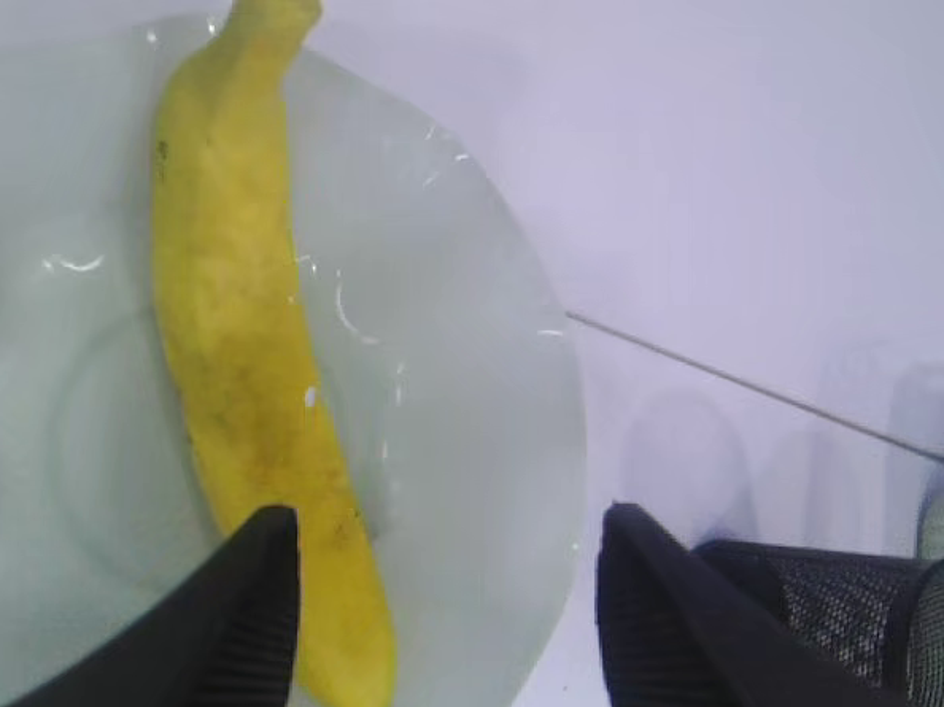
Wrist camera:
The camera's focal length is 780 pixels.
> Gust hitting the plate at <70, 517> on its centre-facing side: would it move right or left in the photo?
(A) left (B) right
(A) left
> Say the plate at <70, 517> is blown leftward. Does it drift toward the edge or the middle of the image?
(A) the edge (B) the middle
(A) the edge
